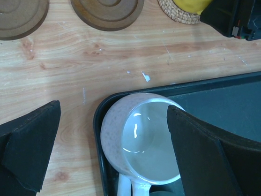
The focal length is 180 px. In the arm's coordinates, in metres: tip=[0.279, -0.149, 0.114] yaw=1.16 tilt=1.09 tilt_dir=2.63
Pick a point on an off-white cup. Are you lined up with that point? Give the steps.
Off-white cup: pixel (144, 139)
Spot straight below the gripper: (101, 113)
Offset right in the picture ≈ 0.062 m
Offset up in the picture ≈ -0.032 m
Picture right, in the arm's axes = (cos(yaw), sin(yaw)) = (cos(1.16), sin(1.16)) = (0.399, 0.917)
Picture up, in the arm's axes = (-sin(yaw), cos(yaw)) = (-0.917, 0.399)
Move = offset right × picture right + offset up × picture up = 0.062 × (0.399, 0.917) + (-0.032) × (-0.917, 0.399) = (0.054, 0.044) m
Target = tip + move = (0.279, -0.149) + (0.054, 0.044) = (0.333, -0.105) m
Distance to move = √(0.054² + 0.044²) = 0.070 m
Lined up (within 0.02 m)? 0.070 ≥ 0.02, so no
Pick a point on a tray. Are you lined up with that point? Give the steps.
Tray: pixel (223, 97)
Spot straight below the gripper: (101, 113)
Offset right in the picture ≈ 0.195 m
Offset up in the picture ≈ 0.031 m
Picture right, in the arm's axes = (cos(yaw), sin(yaw)) = (cos(1.16), sin(1.16)) = (0.399, 0.917)
Picture up, in the arm's axes = (-sin(yaw), cos(yaw)) = (-0.917, 0.399)
Move = offset right × picture right + offset up × picture up = 0.195 × (0.399, 0.917) + 0.031 × (-0.917, 0.399) = (0.049, 0.191) m
Target = tip + move = (0.279, -0.149) + (0.049, 0.191) = (0.328, 0.042) m
Distance to move = √(0.049² + 0.191²) = 0.197 m
Lined up (within 0.02 m)? 0.197 ≥ 0.02, so no
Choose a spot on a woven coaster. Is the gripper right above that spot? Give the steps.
Woven coaster: pixel (173, 7)
Spot straight below the gripper: (101, 113)
Offset right in the picture ≈ 0.109 m
Offset up in the picture ≈ 0.168 m
Picture right, in the arm's axes = (cos(yaw), sin(yaw)) = (cos(1.16), sin(1.16)) = (0.399, 0.917)
Picture up, in the arm's axes = (-sin(yaw), cos(yaw)) = (-0.917, 0.399)
Move = offset right × picture right + offset up × picture up = 0.109 × (0.399, 0.917) + 0.168 × (-0.917, 0.399) = (-0.111, 0.167) m
Target = tip + move = (0.279, -0.149) + (-0.111, 0.167) = (0.168, 0.018) m
Distance to move = √((-0.111)² + 0.167²) = 0.201 m
Lined up (within 0.02 m)? 0.201 ≥ 0.02, so no
